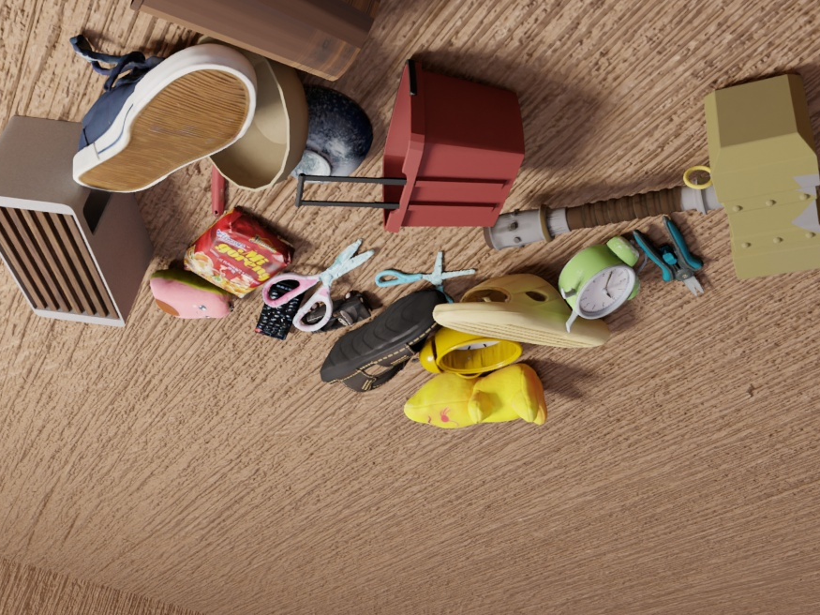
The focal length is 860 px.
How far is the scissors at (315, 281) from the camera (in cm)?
108.7
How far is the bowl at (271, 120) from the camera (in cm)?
81.7
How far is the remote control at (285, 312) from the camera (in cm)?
116.8
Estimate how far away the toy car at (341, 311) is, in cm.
114.0
